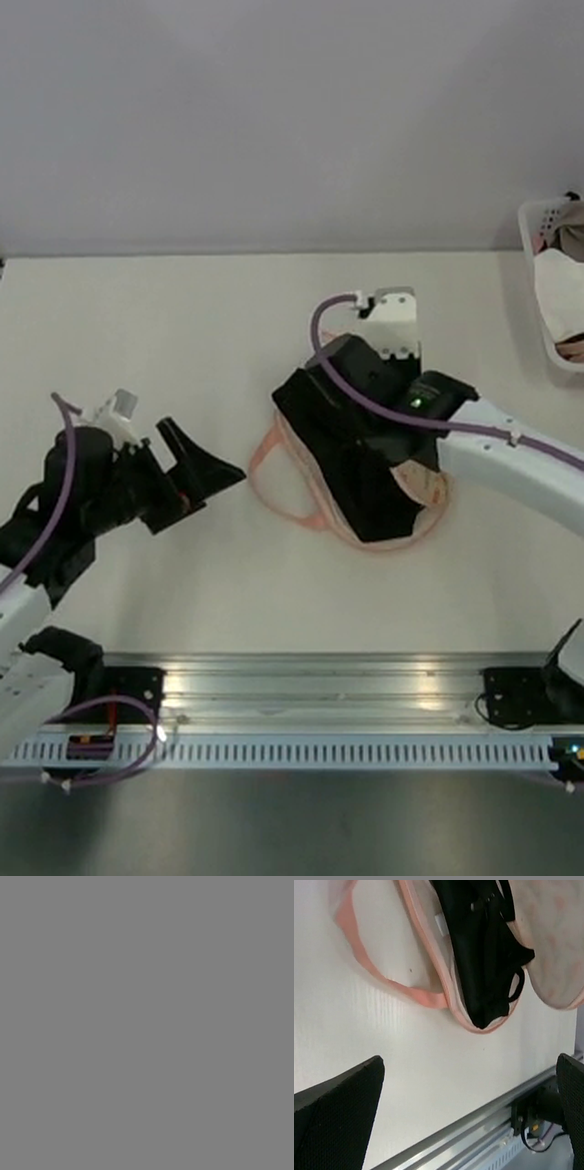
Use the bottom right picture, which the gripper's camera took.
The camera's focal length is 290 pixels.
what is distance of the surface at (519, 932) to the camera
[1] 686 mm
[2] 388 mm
2
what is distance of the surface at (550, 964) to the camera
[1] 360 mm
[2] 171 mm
1
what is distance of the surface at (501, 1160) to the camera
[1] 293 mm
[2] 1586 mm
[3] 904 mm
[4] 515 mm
4
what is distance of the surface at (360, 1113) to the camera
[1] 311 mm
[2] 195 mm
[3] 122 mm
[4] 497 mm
3
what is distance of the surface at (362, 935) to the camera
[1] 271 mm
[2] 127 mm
1
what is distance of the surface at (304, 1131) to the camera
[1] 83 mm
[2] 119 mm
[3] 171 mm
1
